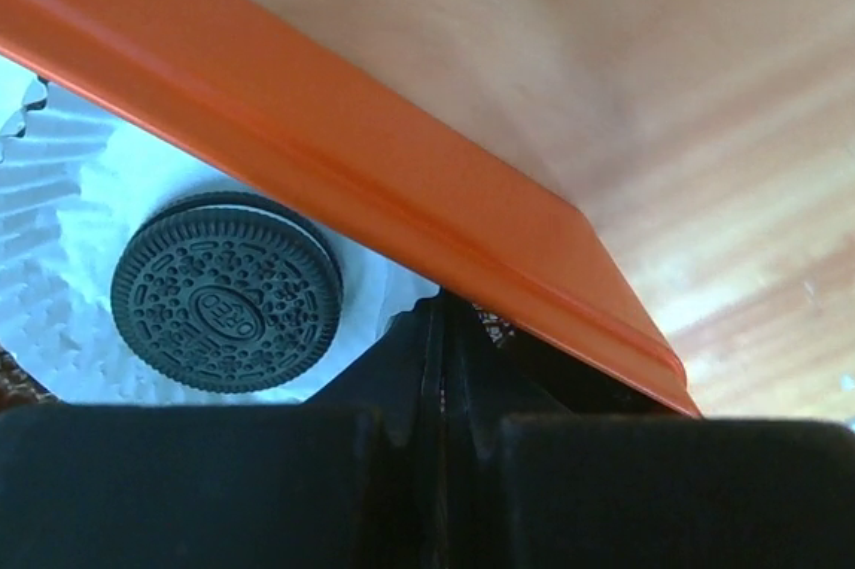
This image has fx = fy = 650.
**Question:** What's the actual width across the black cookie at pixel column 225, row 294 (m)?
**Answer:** 0.045 metres.

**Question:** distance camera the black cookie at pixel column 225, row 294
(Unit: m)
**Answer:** 0.129 metres.

